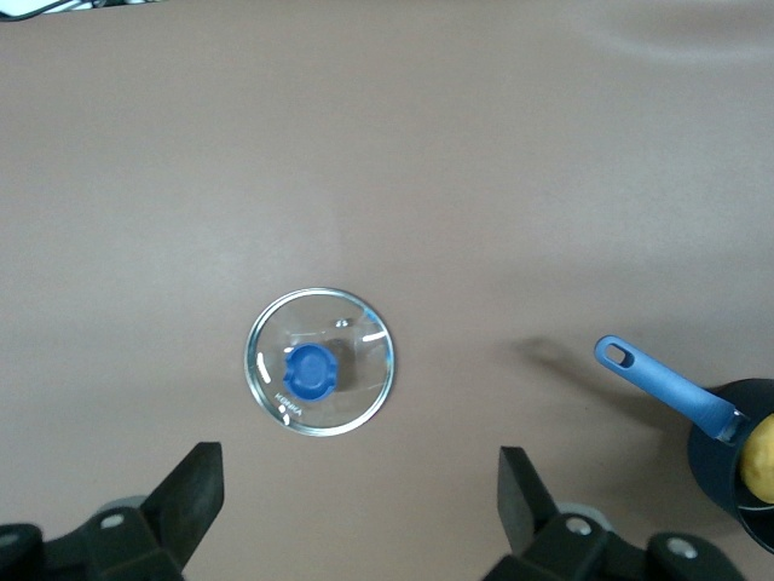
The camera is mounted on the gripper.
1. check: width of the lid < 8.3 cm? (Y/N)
N
